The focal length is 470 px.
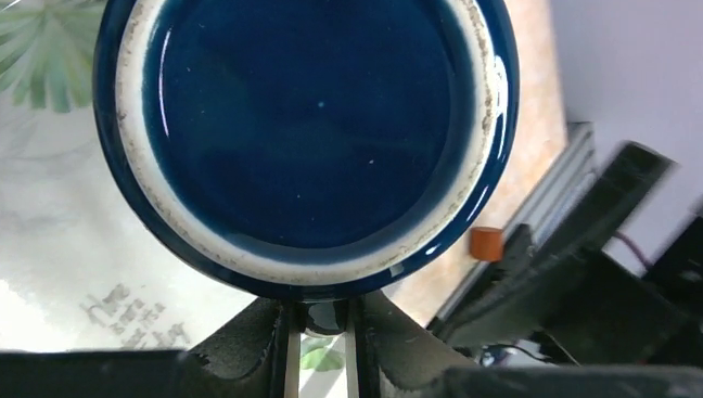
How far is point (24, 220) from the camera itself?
19.9 centimetres

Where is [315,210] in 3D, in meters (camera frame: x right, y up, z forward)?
(-0.007, -0.002, 0.093)

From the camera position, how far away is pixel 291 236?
94 millimetres

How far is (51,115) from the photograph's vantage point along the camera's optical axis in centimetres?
20.3

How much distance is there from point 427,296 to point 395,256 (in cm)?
36.7

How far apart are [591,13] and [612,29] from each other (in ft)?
0.103

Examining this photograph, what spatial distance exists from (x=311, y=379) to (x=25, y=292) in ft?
0.664

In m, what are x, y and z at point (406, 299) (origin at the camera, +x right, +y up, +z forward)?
(0.048, -0.090, 0.422)

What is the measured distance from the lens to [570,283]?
0.715ft

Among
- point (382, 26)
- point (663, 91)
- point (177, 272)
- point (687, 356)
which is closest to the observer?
point (382, 26)

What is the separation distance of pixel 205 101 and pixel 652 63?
25.27 inches

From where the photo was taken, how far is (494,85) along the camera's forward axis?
88 mm

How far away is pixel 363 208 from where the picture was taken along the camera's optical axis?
93 millimetres

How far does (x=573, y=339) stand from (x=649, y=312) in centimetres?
3.4

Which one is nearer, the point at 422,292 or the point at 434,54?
the point at 434,54

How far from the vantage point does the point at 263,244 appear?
0.306 feet

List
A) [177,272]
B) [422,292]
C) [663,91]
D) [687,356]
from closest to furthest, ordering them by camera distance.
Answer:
1. [687,356]
2. [177,272]
3. [422,292]
4. [663,91]

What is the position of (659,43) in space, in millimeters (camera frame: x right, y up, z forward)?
(355, 180, 564)

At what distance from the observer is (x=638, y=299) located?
0.686 feet

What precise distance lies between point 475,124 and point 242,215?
0.158ft

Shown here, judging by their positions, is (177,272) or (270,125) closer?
(270,125)

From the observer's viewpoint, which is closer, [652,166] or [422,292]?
[652,166]

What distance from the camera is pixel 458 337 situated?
0.199 meters
